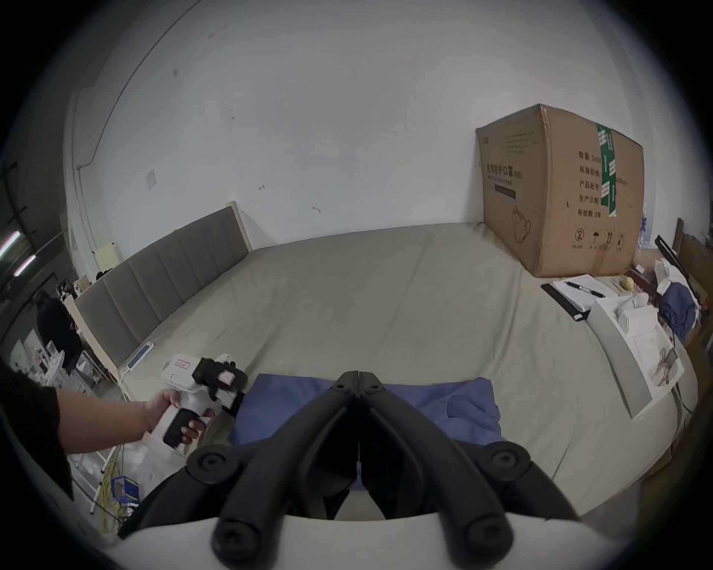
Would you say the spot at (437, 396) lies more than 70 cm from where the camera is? no
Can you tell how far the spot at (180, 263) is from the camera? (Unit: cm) 85 cm
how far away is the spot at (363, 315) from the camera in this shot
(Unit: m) 0.51 m
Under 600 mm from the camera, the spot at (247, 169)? no
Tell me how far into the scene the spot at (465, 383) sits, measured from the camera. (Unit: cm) 28 cm
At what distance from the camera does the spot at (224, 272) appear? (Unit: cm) 114 cm
